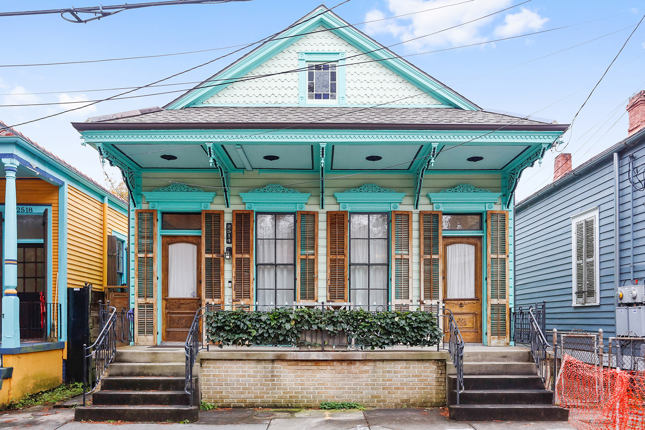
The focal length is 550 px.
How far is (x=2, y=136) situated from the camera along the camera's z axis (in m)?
9.69

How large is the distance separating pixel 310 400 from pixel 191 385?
76.0 inches

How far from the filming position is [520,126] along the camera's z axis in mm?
9578

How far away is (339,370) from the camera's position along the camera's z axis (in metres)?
8.95

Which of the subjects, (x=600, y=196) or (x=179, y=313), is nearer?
(x=179, y=313)

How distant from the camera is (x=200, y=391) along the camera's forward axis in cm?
884

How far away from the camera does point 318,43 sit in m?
11.8

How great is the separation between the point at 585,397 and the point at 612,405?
110 cm

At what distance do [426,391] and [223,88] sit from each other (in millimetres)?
7195

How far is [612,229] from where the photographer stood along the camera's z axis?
12.6m

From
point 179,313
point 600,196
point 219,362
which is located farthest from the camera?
point 600,196

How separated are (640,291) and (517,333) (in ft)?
8.63

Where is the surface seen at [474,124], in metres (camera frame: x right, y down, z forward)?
(2.61, -1.55, 9.45)

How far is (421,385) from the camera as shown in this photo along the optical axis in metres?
8.95

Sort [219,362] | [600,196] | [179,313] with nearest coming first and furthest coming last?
[219,362] → [179,313] → [600,196]

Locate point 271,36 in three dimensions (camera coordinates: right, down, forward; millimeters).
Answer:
(-1009, -3499, 10789)

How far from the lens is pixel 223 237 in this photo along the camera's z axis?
10961 millimetres

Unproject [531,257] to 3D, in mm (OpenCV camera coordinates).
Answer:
(6953, 1424, 18312)

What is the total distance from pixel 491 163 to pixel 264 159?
444cm

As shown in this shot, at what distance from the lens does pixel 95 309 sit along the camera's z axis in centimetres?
1214

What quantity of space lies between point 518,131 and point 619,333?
4.92 m

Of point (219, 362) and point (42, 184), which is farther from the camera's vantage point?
point (42, 184)
